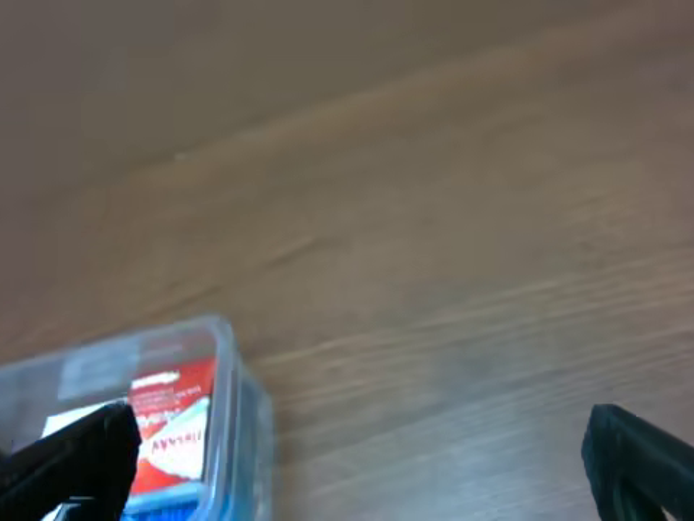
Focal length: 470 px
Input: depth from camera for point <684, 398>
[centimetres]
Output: Roughly 28.7 cm.
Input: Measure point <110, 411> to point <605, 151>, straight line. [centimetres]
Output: About 47.0 cm apart.
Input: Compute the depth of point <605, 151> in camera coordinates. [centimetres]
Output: Close to 43.6 cm.
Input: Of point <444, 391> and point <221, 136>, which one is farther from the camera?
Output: It would be point <221, 136>.
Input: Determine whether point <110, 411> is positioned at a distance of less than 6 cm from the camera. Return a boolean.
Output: false
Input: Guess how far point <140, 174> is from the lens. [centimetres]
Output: It's roughly 65.9 cm from the lens.
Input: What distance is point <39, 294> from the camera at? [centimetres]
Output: Point <39, 294> sits about 54.9 cm away.
